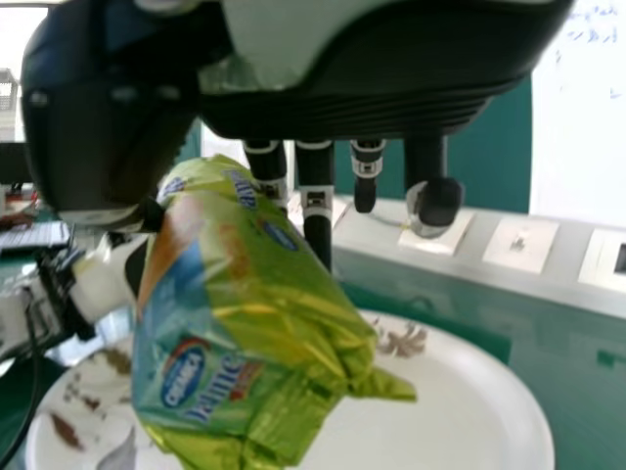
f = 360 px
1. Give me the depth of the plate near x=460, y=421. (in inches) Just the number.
7.5
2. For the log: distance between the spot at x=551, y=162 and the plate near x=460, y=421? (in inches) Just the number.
14.0
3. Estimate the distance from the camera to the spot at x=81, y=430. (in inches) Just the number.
5.8
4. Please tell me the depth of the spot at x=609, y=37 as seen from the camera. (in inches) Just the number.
13.0
